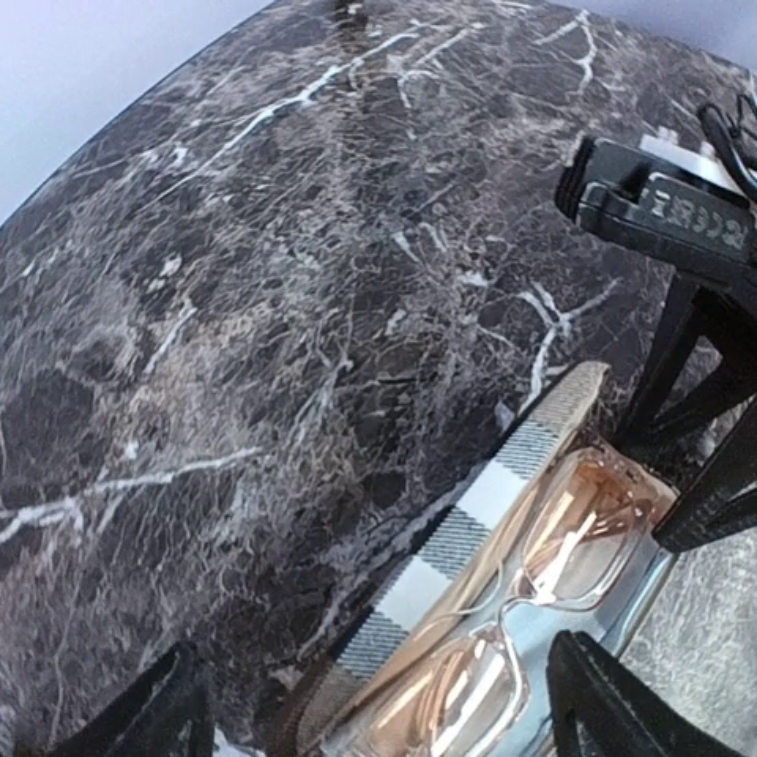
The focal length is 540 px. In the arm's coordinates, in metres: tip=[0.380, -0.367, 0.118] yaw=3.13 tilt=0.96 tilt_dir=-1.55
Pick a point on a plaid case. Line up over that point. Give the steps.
Plaid case: at (322, 697)
Going straight down, the gripper lands at: (388, 668)
Error right in the picture ≈ -0.016 m
Error up in the picture ≈ -0.007 m
Picture right, in the arm's axes = (cos(yaw), sin(yaw)) = (cos(3.13), sin(3.13)) = (-1.000, 0.012)
Picture up, in the arm's axes = (-sin(yaw), cos(yaw)) = (-0.012, -1.000)
Move = error right × picture right + error up × picture up = -0.016 × (-1.000, 0.012) + (-0.007) × (-0.012, -1.000) = (0.016, 0.007) m
Goal = tip + move = (0.380, -0.367) + (0.016, 0.007) = (0.396, -0.360) m
Distance to move = √(0.016² + 0.007²) = 0.017 m
Lined up before moving (within 0.02 m)? 0.017 < 0.02, so yes
